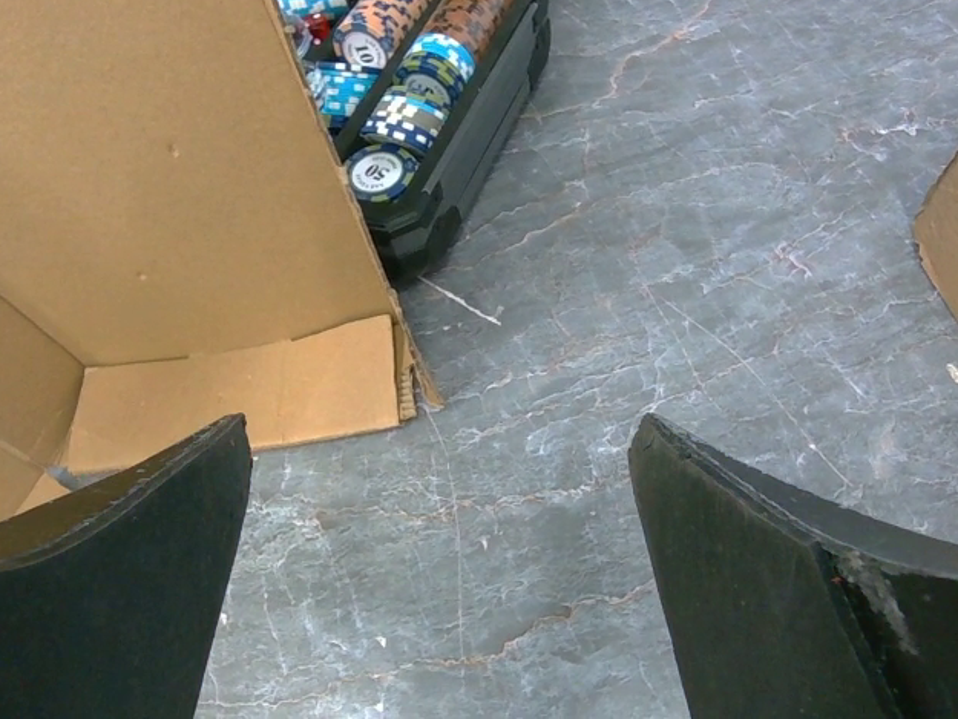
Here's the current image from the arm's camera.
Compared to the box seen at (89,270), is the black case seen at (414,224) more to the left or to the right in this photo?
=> right
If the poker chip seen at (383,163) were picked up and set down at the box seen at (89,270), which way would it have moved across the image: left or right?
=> left
